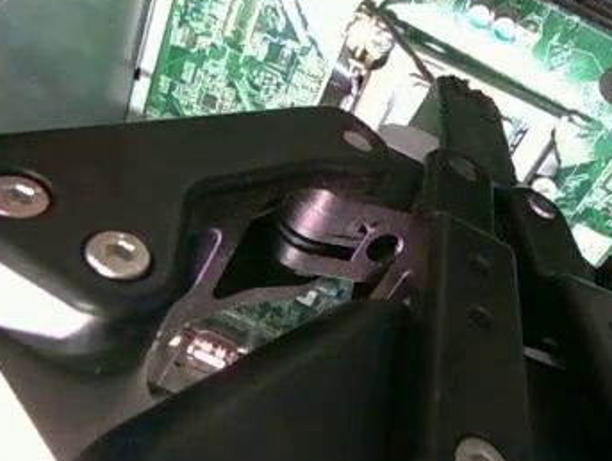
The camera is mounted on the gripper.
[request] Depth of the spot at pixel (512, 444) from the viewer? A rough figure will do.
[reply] 7 centimeters
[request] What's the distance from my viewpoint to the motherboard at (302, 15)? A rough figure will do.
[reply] 20 centimeters
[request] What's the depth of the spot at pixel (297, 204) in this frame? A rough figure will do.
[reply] 11 centimeters
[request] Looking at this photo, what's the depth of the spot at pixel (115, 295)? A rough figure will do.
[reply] 7 centimeters
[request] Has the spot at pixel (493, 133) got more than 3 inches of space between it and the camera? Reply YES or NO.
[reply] YES
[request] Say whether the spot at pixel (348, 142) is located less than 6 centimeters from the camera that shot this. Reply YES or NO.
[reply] NO
